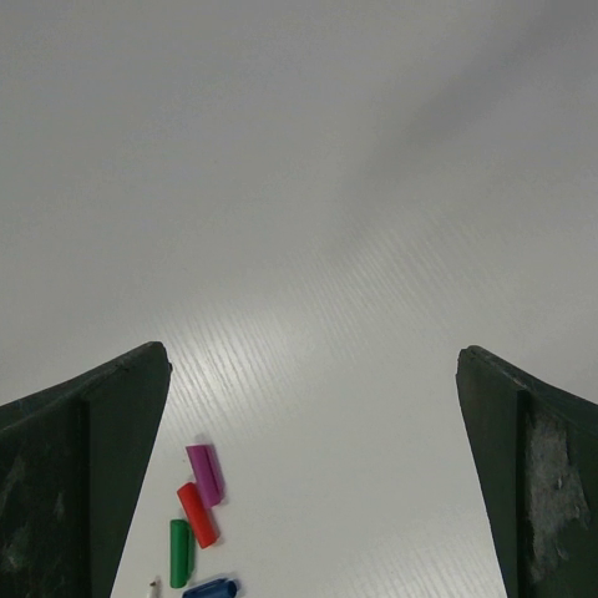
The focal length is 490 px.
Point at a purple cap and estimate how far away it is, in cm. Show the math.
Pixel: (201, 454)
Endpoints: (199, 445), (216, 504)
Apparent span = √((216 − 199)² + (504 − 445)²) = 61 px
Real span ≈ 3.9 cm
Distance = focal length × real span / apparent span = 490 × 3.9 / 61 = 31.3 cm
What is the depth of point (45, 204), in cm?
40.0
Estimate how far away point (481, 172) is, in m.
0.288
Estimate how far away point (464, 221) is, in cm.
28.9
